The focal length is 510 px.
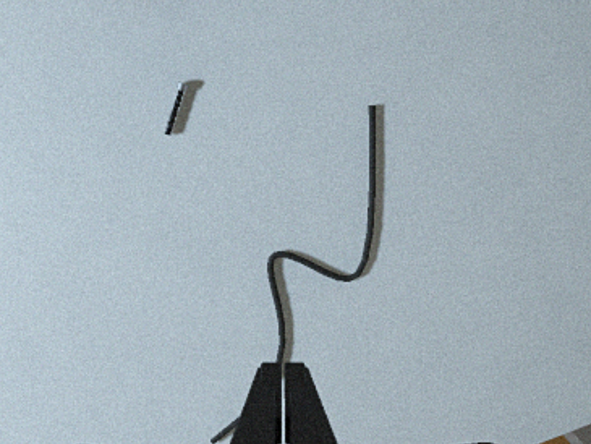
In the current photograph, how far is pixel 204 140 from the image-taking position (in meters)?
0.41

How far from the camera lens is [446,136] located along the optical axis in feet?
1.37

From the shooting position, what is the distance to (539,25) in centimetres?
39.8

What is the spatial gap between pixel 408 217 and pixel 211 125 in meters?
0.18

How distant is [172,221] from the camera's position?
42.4 centimetres

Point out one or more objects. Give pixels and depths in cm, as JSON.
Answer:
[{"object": "bolt", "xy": [175, 106], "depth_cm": 39.9}]

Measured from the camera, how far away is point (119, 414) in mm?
460

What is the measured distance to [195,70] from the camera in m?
0.40

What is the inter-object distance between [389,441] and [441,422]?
0.06 meters

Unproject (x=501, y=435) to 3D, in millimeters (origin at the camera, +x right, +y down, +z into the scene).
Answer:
(218, 227, 479)

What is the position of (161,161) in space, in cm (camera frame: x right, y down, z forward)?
(-11.2, -5.1, 41.3)

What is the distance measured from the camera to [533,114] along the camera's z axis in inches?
16.31

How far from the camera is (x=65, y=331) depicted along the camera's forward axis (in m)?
0.44
